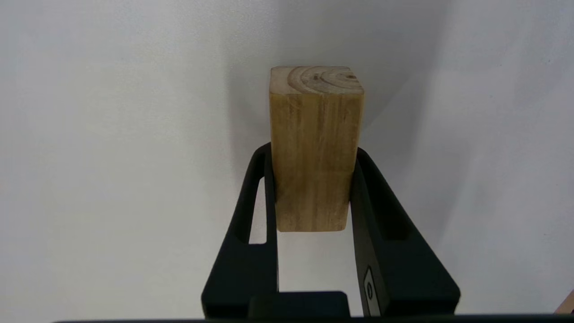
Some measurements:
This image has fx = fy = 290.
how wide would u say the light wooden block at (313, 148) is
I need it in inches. 1.1in
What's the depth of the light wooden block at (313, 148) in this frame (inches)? 3.7in
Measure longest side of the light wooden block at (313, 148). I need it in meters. 0.064m
